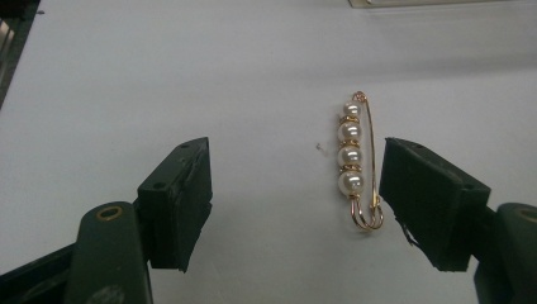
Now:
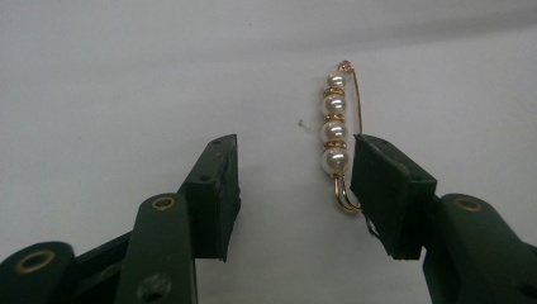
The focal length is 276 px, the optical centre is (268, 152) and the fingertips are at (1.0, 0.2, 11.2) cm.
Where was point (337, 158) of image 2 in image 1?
[353, 181]
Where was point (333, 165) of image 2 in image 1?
[349, 187]
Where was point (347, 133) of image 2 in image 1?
[362, 158]
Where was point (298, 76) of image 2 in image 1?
[316, 103]
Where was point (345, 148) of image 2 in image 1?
[360, 172]
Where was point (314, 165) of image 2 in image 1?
[331, 186]
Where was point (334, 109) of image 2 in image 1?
[350, 135]
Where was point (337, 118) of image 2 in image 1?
[353, 144]
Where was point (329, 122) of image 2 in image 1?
[346, 147]
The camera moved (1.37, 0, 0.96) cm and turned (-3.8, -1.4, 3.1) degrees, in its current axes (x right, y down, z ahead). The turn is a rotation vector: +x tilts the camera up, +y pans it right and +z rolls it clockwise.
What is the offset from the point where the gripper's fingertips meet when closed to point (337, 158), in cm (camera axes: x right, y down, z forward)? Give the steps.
Match in image 1: (353, 181)
Lens distortion: small
With the camera's turn undone = (353, 181) rotated by (3.8, 1.4, -3.1) degrees = (361, 158)
Parallax in x = 361 − 337 = 24 px
Pixels from centre = 361 − 268 = 93 px
Depth = (focal length × move right − pixels from centre × move ahead) ÷ parallax = (276 × 1.37 − 93 × 0.96) ÷ 24 = (378.12 − 89.28) ÷ 24 = 288.84 ÷ 24 = 12.0 cm
Right of the camera = (x − centre x) × depth ÷ focal length = (337 − 268) × 12.0 ÷ 276 = 3.0 cm
Down from the camera = (y − centre y) × depth ÷ focal length = (158 − 152) × 12.0 ÷ 276 = 0.3 cm
From the fingertips = (right, down, depth) − fingertips = (3.0, 0.3, 12.0) − (1.0, 0.2, 11.2) = (2.0, 0.1, 0.8) cm
Between the fingers? maybe
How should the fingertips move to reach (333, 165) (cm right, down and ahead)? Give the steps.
Match in image 1: (349, 187)
Lens distortion: small
With the camera's turn undone = (349, 187) rotated by (3.8, 1.4, -3.1) degrees = (357, 164)
Parallax in x = 357 − 333 = 24 px
Pixels from centre = 357 − 268 = 89 px
Depth = (focal length × move right − pixels from centre × move ahead) ÷ parallax = (276 × 1.37 − 89 × 0.96) ÷ 24 = (378.12 − 85.44) ÷ 24 = 292.68 ÷ 24 = 12.2 cm
Right of the camera = (x − centre x) × depth ÷ focal length = (333 − 268) × 12.2 ÷ 276 = 2.9 cm
Down from the camera = (y − centre y) × depth ÷ focal length = (165 − 152) × 12.2 ÷ 276 = 0.6 cm
From the fingertips = (right, down, depth) − fingertips = (2.9, 0.6, 12.2) − (1.0, 0.2, 11.2) = (1.9, 0.4, 1.0) cm
Between the fingers? maybe
